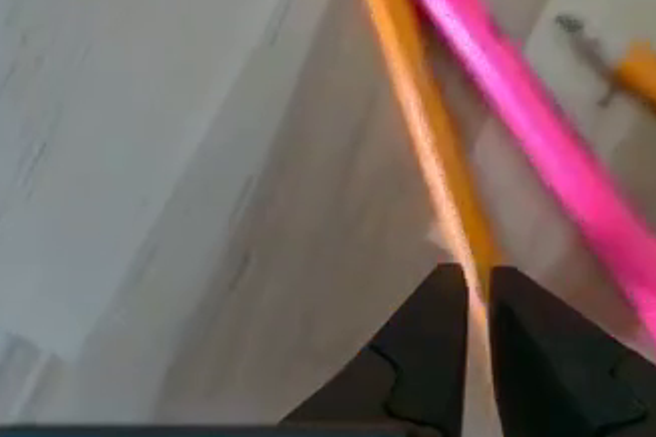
1. Which horizontal direction in the frame leads the pink marker at (584, 183) to the orange pencil at (390, 23)?
left
2. Considering only the image's vertical axis, to reach the pink marker at (584, 183), which way does the orange pencil at (390, 23) need to move?
down
3. Picture the gripper moving 2.8 cm forward the way it points: would its fingertips end up past the pink marker at (584, 183)? Return a boolean.
true
